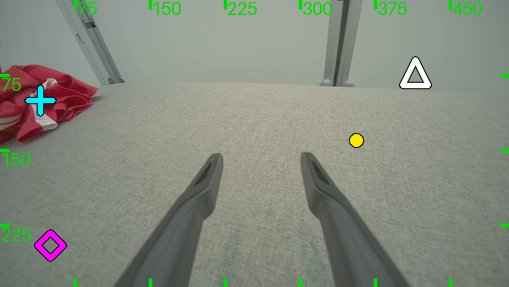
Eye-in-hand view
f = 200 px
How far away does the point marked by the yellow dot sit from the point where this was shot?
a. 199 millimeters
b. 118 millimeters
a
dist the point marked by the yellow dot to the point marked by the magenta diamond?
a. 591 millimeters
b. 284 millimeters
b
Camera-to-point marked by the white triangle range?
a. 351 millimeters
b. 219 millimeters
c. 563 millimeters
c
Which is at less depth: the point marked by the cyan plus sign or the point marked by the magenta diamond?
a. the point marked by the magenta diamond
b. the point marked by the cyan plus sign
a
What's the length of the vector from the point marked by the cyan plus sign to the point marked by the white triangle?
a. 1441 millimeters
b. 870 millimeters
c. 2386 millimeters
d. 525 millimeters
b
